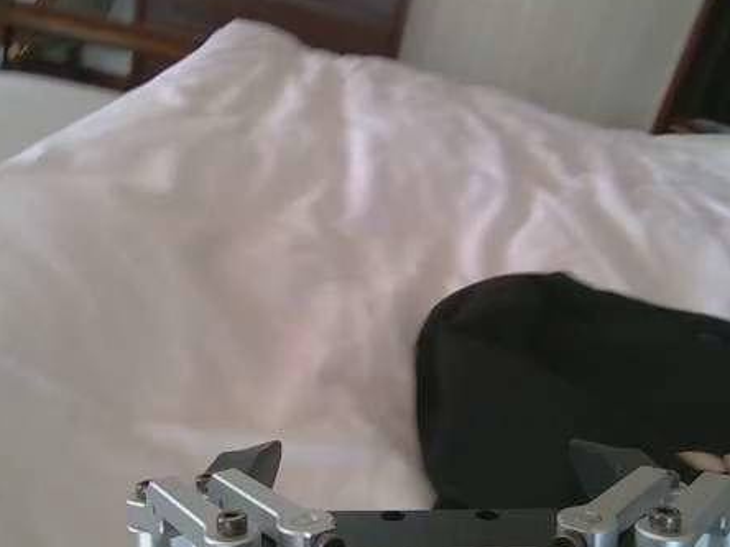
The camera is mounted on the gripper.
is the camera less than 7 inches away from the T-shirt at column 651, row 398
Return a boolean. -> false
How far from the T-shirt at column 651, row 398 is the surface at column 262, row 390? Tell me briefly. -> Looks like 8.5 inches.
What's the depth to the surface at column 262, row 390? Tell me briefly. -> Maybe 12.0 inches.
